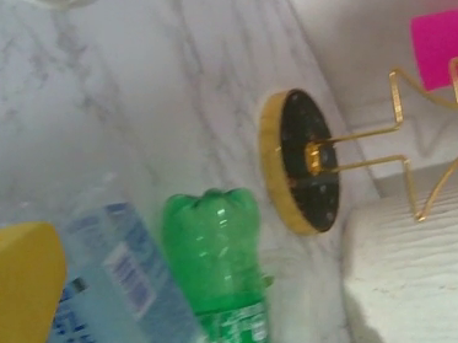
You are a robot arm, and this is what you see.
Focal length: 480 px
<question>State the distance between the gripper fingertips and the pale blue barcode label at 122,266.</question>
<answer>about 0.139 meters</answer>
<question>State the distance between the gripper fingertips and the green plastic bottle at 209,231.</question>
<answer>about 0.205 meters</answer>
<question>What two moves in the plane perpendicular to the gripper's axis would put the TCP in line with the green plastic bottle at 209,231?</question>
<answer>0.057 meters to the left; 0.137 meters down</answer>
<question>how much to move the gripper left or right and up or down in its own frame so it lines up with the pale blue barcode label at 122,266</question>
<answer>0.078 meters to the left; 0.089 meters down</answer>
